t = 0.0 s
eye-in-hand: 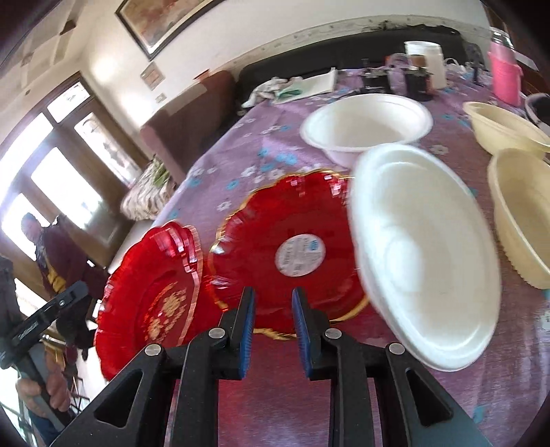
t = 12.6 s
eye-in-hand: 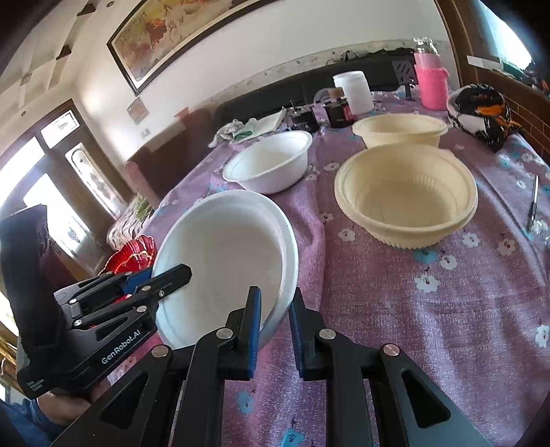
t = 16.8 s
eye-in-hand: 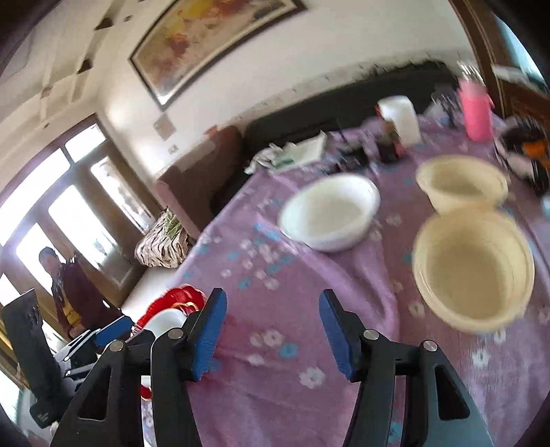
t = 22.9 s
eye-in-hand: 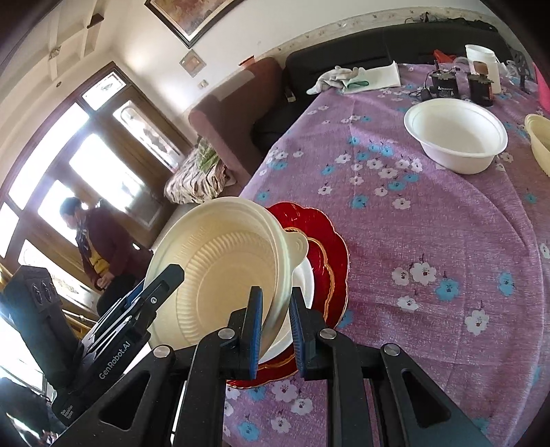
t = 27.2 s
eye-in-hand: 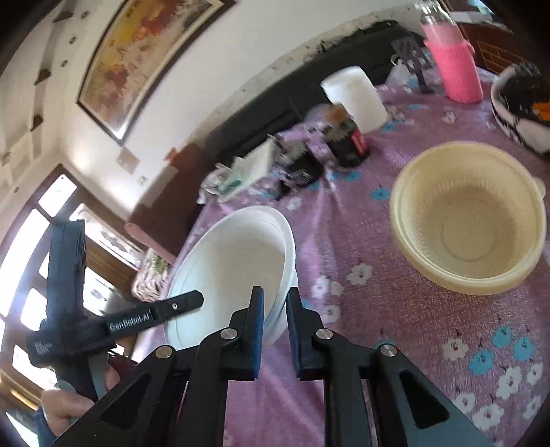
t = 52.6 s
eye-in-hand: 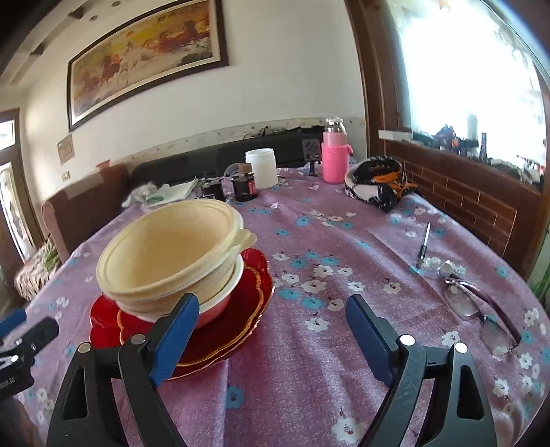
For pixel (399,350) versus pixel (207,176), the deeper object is pixel (207,176).
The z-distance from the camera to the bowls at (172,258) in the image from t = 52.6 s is 23 centimeters.
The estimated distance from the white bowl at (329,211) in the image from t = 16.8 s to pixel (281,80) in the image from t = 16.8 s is 166 centimeters.
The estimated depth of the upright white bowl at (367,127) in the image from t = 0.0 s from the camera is 24 centimeters.
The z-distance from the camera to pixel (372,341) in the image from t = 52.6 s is 7 centimeters.
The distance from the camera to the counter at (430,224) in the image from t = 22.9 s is 18 centimeters.
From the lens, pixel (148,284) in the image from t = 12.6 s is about 14 centimeters away.
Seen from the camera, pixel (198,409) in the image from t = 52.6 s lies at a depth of 11 centimeters.
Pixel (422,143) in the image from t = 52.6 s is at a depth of 89 centimeters.
